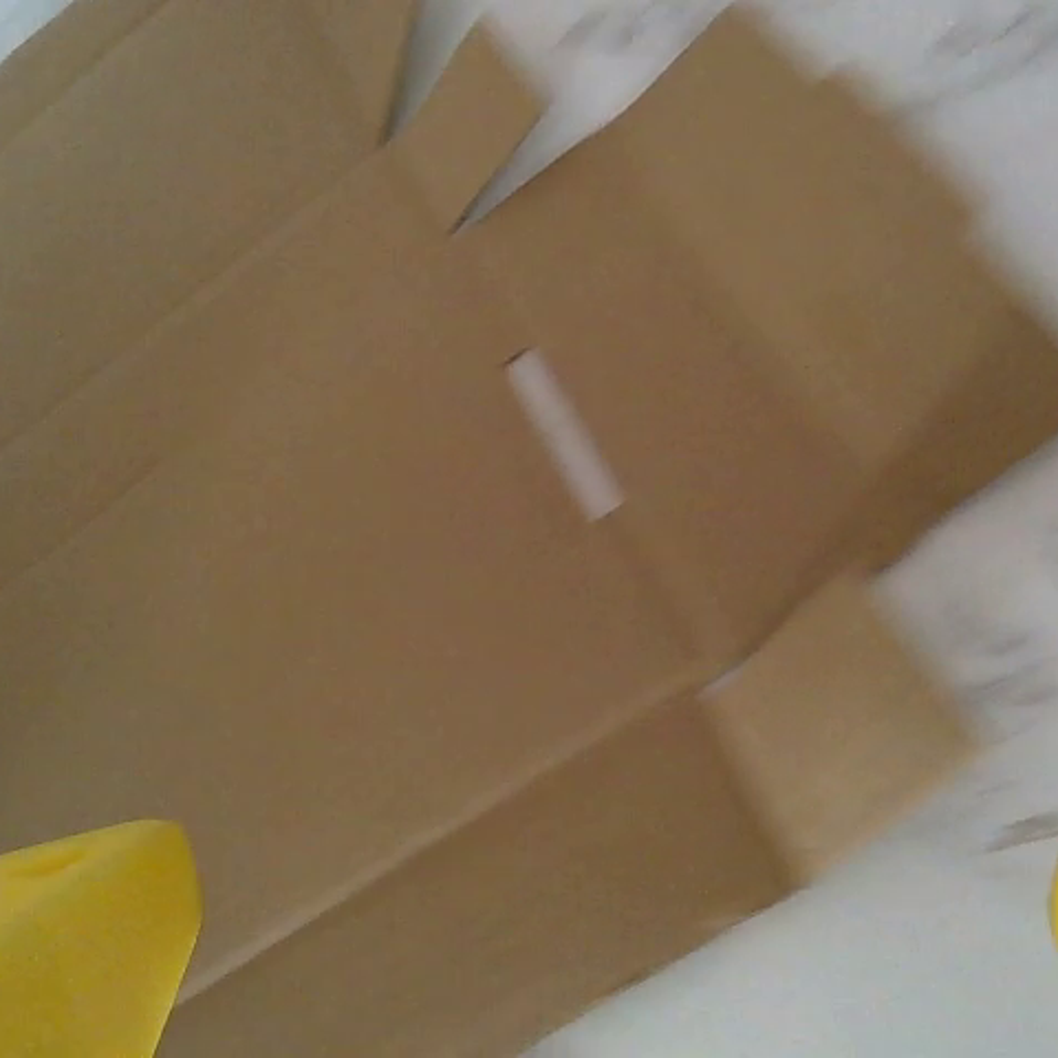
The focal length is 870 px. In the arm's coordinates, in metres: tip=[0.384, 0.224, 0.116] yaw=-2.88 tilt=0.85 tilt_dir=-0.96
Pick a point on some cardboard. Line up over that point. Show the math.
Cardboard: pixel (358, 523)
Spot straight below the gripper: (800, 863)
Gap right in the image ≈ -0.120 m
Gap up in the image ≈ 0.090 m
Image right, in the arm's axes = (cos(yaw), sin(yaw)) = (cos(-2.88), sin(-2.88)) = (-0.966, -0.259)
Image up, in the arm's axes = (-sin(yaw), cos(yaw)) = (0.259, -0.966)
Move = gap right × image right + gap up × image up = -0.120 × (-0.966, -0.259) + 0.090 × (0.259, -0.966) = (0.139, -0.056) m
Target = tip + move = (0.384, 0.224) + (0.139, -0.056) = (0.523, 0.168) m
Length of the move = √(0.139² + (-0.056)²) = 0.150 m
Lined up already (within 0.02 m)? 0.150 ≥ 0.02, so no
